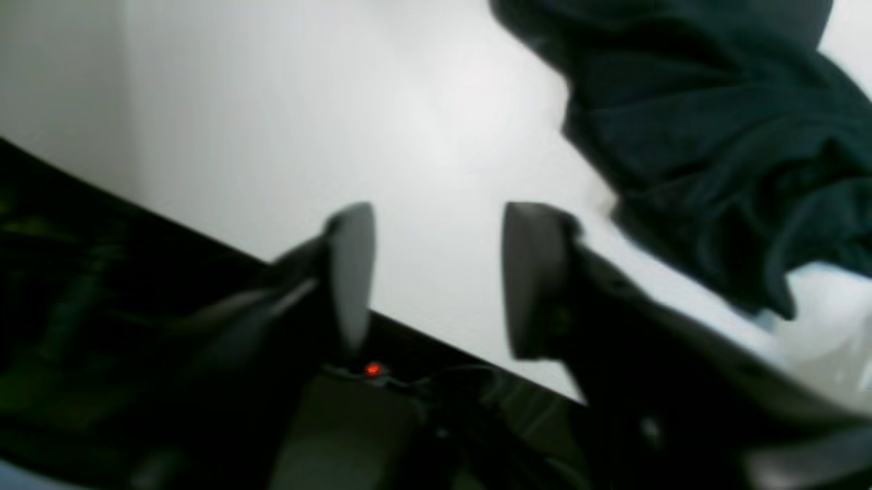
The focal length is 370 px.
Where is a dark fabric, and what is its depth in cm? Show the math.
Location: (719, 118)
Opposite edges: (609, 181), (821, 55)
Size in the image = √((821 − 609)² + (181 − 55)²) = 247 px
Real size ≈ 14.8 cm
Distance = focal length × real size / size in the image = 370 × 14.8 / 247 = 22.2 cm
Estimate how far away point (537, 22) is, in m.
0.22
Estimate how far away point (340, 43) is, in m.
0.21
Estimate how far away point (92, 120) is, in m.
0.18
